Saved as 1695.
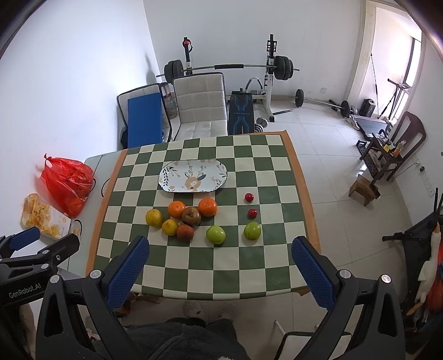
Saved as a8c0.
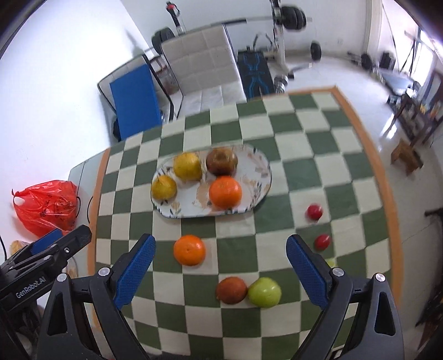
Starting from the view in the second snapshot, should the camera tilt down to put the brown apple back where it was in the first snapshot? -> no
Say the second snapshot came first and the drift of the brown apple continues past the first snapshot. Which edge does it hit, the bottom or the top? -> the bottom
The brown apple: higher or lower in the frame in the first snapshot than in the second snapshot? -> lower
